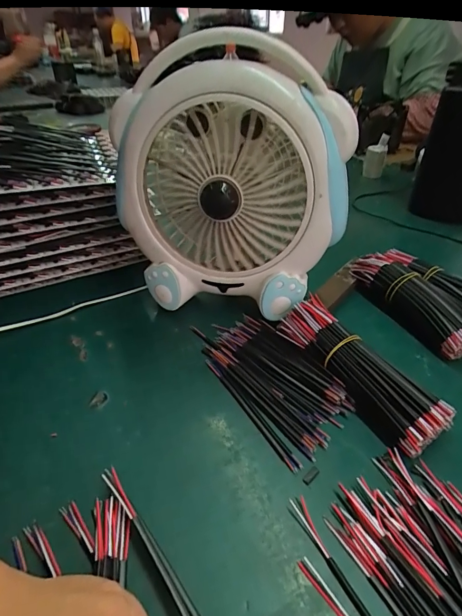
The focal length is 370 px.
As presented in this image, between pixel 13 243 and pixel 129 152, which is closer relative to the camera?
pixel 129 152

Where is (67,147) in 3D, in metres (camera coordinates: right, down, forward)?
(-0.240, -0.235, 0.541)

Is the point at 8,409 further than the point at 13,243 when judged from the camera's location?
No

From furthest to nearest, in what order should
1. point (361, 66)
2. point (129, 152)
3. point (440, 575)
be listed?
1. point (361, 66)
2. point (129, 152)
3. point (440, 575)

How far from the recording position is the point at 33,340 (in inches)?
16.71

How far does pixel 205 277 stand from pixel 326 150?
18.8 cm

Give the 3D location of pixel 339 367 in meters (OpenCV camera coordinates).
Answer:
(0.105, 0.058, 0.357)

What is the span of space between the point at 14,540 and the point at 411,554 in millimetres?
272

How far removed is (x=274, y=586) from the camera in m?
0.239

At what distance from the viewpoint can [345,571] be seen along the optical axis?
0.245 metres

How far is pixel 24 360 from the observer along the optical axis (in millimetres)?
397

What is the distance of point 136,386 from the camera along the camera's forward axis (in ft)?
1.219

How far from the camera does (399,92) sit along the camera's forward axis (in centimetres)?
97.5

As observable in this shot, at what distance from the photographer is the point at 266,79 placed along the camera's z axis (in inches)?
12.02

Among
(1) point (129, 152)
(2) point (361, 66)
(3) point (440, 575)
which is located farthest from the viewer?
(2) point (361, 66)

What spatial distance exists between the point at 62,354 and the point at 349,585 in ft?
1.107

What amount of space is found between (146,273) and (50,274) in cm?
15.6

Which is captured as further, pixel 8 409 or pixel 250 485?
pixel 8 409

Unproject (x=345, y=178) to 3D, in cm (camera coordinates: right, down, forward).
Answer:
(11.3, -12.7, 36.5)

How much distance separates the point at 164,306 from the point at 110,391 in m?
0.133

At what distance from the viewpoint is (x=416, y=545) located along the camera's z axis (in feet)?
0.828

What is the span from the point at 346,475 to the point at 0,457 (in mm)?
283

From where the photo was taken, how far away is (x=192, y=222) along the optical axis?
0.422m
